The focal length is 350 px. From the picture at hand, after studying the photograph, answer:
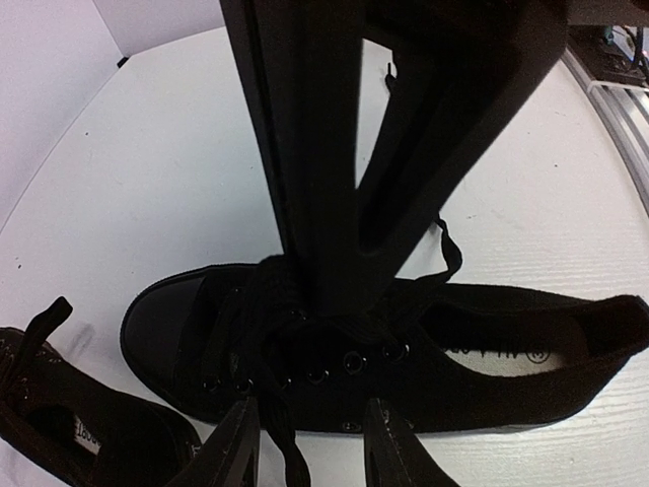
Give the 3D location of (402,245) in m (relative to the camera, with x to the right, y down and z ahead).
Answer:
(0.018, 0.002, 0.070)

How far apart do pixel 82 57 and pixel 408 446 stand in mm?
743

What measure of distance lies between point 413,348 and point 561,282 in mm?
123

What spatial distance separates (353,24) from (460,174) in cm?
3.8

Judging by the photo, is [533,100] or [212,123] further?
[212,123]

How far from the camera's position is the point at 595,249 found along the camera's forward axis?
0.170 meters

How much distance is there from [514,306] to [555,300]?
23 mm

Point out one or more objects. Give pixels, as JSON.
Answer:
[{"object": "laces", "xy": [266, 305]}]

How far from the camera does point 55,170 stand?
0.379m

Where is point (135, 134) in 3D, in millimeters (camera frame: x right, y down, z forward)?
(-215, -122, 362)

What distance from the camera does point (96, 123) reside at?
1.379 ft

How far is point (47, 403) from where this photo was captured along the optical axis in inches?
5.14

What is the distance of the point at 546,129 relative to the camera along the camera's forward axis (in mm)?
232

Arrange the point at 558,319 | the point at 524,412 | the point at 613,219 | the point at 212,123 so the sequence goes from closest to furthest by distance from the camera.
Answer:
the point at 524,412, the point at 558,319, the point at 613,219, the point at 212,123

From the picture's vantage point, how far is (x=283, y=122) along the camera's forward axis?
0.051m

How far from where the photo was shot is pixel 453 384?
0.106m

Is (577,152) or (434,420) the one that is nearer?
(434,420)

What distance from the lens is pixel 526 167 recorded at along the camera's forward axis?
21.5 cm
